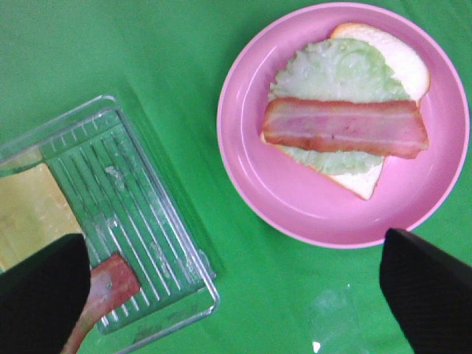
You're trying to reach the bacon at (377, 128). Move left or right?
right
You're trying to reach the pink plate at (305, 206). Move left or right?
right
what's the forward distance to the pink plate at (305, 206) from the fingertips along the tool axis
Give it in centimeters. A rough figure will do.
19 centimeters
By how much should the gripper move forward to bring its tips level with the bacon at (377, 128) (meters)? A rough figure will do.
0.19 meters
